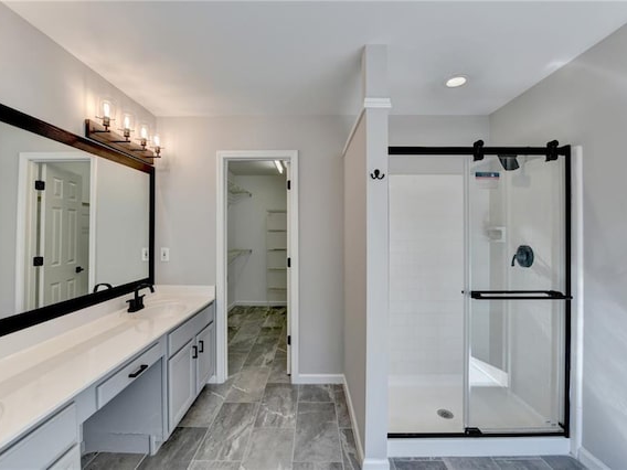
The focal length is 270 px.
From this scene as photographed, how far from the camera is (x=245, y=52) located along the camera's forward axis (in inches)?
66.5

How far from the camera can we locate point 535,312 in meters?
1.90

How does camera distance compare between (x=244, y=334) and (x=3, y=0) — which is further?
(x=244, y=334)

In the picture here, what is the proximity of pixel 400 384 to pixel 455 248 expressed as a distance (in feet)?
4.60

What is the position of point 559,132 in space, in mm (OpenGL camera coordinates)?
(1706, 708, -1809)

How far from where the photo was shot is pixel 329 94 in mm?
2172

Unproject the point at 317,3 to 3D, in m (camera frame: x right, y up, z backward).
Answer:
(0.02, 1.13, -1.31)

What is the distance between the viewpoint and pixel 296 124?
2536 millimetres

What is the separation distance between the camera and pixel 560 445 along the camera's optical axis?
5.49ft

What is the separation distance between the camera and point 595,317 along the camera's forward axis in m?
1.57

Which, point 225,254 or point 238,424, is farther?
point 225,254

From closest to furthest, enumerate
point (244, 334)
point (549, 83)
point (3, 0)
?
point (3, 0) → point (549, 83) → point (244, 334)

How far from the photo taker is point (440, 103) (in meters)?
2.33

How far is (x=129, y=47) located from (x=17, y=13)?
1.54 ft

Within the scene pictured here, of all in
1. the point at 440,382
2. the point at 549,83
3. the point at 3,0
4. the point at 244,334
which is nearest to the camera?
the point at 3,0

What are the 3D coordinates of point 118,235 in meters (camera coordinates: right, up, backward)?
(-1.52, 0.00, -2.15)

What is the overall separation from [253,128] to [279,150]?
331 mm

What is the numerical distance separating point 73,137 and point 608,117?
3217 millimetres

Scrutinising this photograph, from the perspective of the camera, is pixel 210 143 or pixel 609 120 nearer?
pixel 609 120

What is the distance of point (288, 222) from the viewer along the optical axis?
258 cm

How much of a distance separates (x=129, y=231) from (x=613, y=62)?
345cm

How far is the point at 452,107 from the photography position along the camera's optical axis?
2.41 metres

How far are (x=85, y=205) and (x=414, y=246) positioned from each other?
8.63ft
